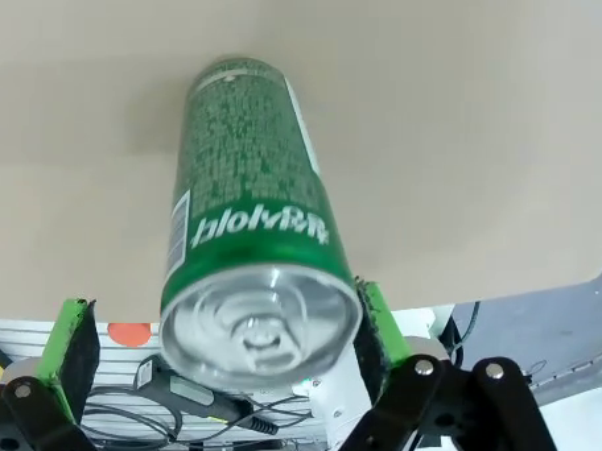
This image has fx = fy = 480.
Operator: For a 0.07 m opening, is the green can located at (252, 231) narrow enough?
Robot: yes
